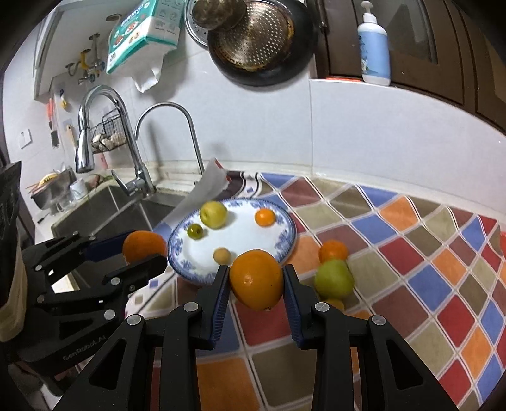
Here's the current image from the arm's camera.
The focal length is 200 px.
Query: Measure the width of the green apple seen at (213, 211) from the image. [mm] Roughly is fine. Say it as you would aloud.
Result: Forty-eight millimetres
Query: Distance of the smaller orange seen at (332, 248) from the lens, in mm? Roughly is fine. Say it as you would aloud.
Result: Two hundred forty-two millimetres
